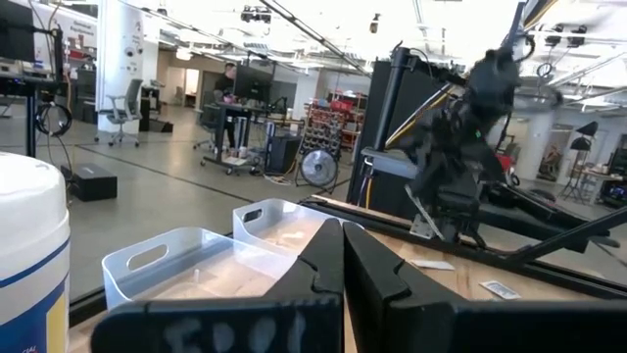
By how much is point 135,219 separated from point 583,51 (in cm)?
533.3

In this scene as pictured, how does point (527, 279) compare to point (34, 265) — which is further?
point (527, 279)

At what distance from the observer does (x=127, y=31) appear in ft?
12.28

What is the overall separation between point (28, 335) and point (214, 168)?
3593 mm

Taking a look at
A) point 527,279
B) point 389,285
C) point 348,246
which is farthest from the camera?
point 527,279

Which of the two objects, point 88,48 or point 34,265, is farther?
point 88,48

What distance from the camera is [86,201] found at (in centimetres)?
241.1

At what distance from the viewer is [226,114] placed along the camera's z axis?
3.66 metres

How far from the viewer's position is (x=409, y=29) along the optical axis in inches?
176.89

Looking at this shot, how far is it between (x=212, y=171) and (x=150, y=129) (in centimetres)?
184.1

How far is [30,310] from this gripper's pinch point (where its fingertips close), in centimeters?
13.7

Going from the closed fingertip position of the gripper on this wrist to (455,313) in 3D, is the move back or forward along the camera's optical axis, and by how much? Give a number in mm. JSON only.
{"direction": "back", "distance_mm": 72}

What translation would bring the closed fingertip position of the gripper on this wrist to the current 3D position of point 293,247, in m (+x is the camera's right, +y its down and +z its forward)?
(-0.047, 0.093, 0.409)

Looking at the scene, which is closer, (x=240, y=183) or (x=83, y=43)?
(x=240, y=183)

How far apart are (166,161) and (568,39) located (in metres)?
5.11

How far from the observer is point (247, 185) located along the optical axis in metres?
3.21

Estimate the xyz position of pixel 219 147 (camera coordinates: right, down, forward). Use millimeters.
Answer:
(-1132, -371, 3727)

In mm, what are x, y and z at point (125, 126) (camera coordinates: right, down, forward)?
(-2437, -680, 4030)

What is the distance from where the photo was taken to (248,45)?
4.76 meters

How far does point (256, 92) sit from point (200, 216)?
6.102 feet

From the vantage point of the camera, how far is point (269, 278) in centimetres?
41.7

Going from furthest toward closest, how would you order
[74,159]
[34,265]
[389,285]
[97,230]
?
[74,159], [97,230], [34,265], [389,285]

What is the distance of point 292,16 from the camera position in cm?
442.5

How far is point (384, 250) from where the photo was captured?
0.08 metres

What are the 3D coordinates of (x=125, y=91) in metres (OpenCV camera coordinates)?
(-2.361, -1.084, 3.901)

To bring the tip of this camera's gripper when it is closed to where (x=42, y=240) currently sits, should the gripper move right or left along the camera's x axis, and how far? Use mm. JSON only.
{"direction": "left", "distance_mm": 127}

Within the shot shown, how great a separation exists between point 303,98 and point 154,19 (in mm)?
2293
